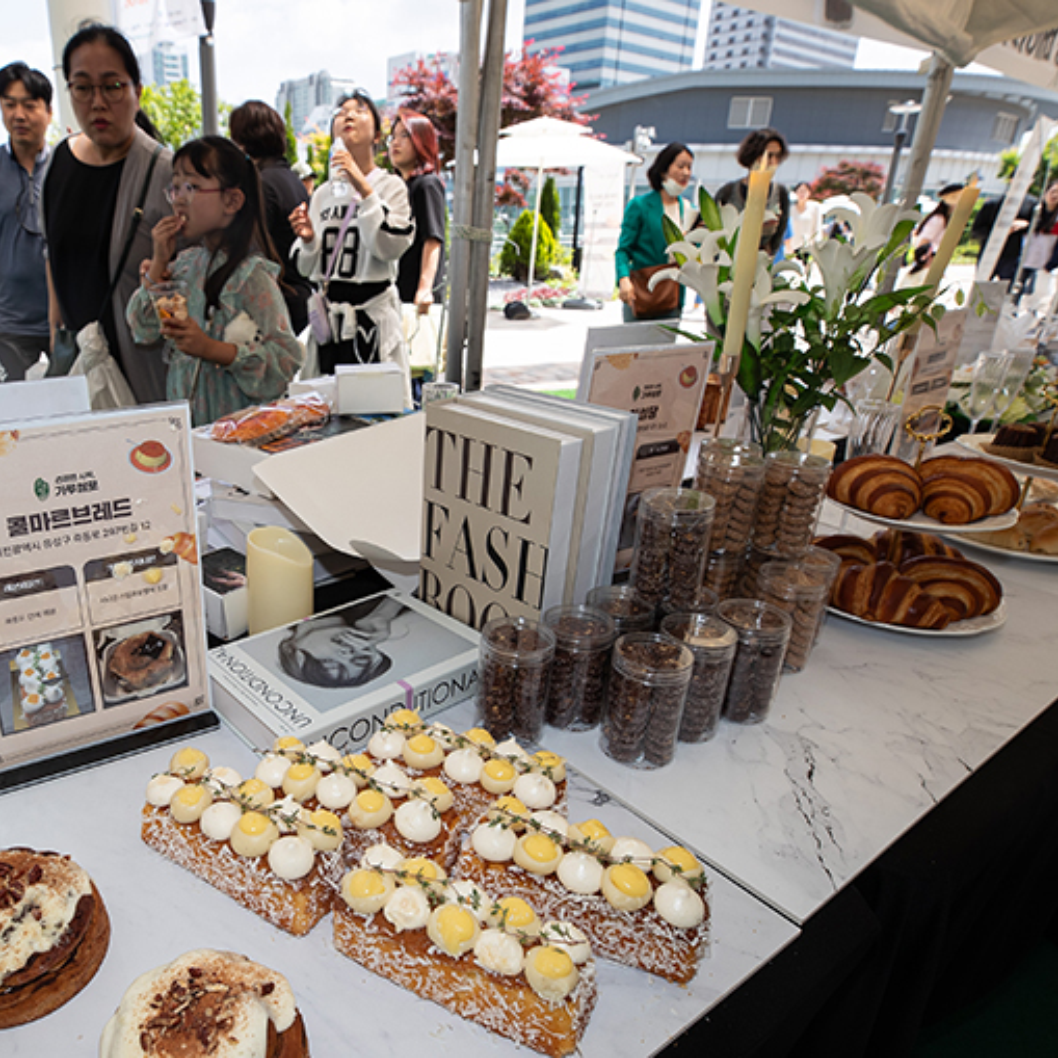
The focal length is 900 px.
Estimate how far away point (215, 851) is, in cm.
67.6
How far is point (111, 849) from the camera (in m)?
0.72
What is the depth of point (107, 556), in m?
0.76
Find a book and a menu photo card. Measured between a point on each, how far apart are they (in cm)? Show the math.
Book: at (344, 672), depth ≈ 87.1 cm
Menu photo card: at (71, 585), depth ≈ 75.5 cm
Gap in the image plane ≈ 23.6 cm
Depth gap = 87.1 - 75.5 = 11.6 cm
Distance = √(gap in the image plane² + depth gap²) = √(23.6² + 11.6²) = 26.3 cm
